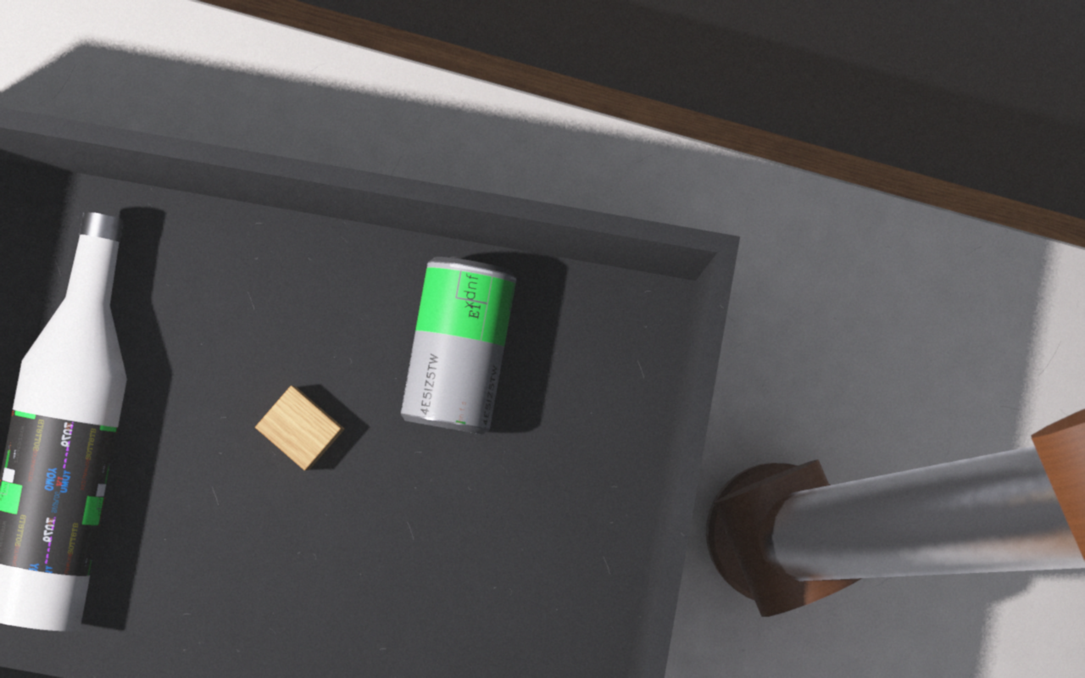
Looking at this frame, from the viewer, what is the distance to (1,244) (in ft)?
5.10

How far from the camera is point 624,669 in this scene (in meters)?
1.53

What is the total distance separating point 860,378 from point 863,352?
1.9 centimetres

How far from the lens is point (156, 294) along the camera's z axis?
155.0cm

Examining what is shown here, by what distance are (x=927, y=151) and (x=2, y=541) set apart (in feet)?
3.72

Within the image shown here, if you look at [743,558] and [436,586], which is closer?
[743,558]

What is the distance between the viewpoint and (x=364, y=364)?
154.5cm

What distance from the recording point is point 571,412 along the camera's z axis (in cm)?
154.2

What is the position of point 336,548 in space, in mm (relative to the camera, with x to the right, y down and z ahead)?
(-154, 157, 1538)

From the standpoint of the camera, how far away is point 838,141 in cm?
228.7

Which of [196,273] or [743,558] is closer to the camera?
[743,558]

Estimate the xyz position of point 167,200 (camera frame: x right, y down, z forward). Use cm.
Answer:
(-28.3, -10.5, 155.4)

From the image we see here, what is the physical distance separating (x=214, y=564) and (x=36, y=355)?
0.674 ft

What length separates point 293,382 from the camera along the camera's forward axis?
154.5 cm

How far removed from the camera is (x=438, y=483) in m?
1.54

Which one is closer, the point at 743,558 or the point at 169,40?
the point at 743,558

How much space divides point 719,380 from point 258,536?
0.36 meters
